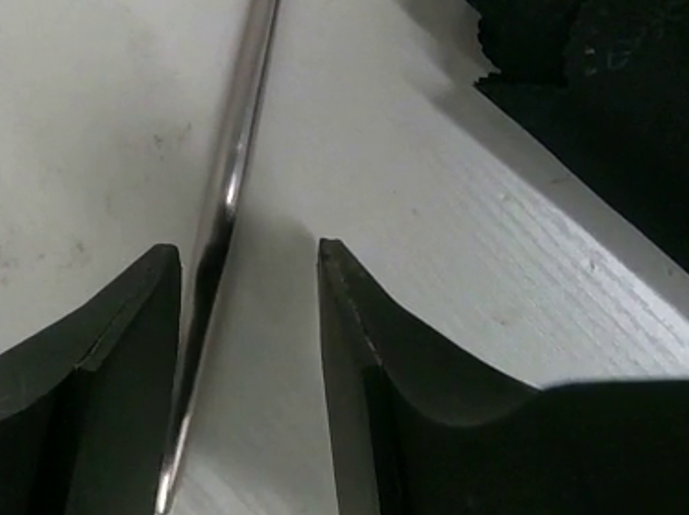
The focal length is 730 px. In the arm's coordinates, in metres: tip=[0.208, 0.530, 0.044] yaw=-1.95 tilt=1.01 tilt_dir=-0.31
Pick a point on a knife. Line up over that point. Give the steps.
Knife: pixel (261, 11)
Going straight down, the gripper lands at: (255, 258)
Offset right in the image ≈ 0.003 m
Offset up in the image ≈ 0.054 m
Image right, in the arm's axes = (cos(yaw), sin(yaw)) = (cos(-1.95), sin(-1.95)) = (-0.370, -0.929)
Image up, in the arm's axes = (-sin(yaw), cos(yaw)) = (0.929, -0.370)
Move = offset right × image right + offset up × image up = 0.003 × (-0.370, -0.929) + 0.054 × (0.929, -0.370) = (0.049, -0.023) m
Target = tip + move = (0.208, 0.530) + (0.049, -0.023) = (0.257, 0.507) m
Distance to move = √(0.049² + (-0.023)²) = 0.054 m
Already lined up (within 0.02 m)? 0.054 ≥ 0.02, so no
